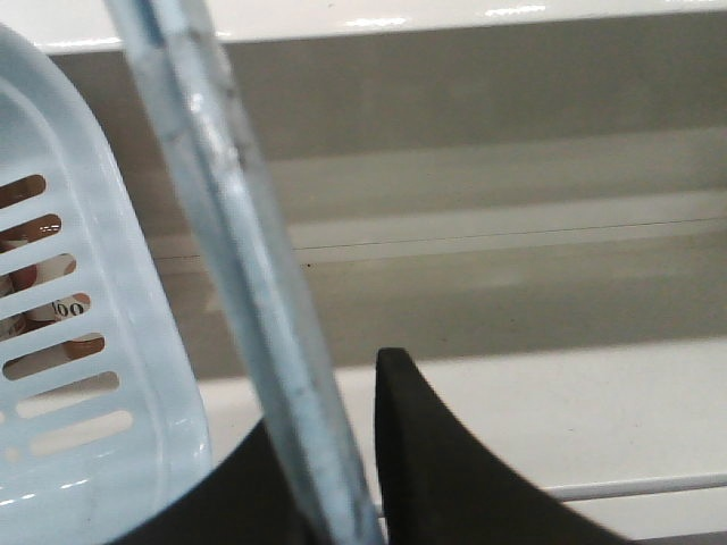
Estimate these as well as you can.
**Give the depth of the basket located at (138, 342) relative to the camera.
(A) 397 millimeters
(B) 226 millimeters**
B

**Let me know the depth of the spot at (315, 94).
(A) 1028 millimeters
(B) 2088 millimeters
(C) 506 millimeters
(D) 249 millimeters**
C

**camera to the spot at (157, 446) distance pls
(A) 416 millimeters
(B) 1255 millimeters
(C) 239 millimeters
(D) 722 millimeters**
C

**Taking 100 millimeters as the threshold, is the spot at (173, 466) beyond it from the camera?
(A) No
(B) Yes**
B

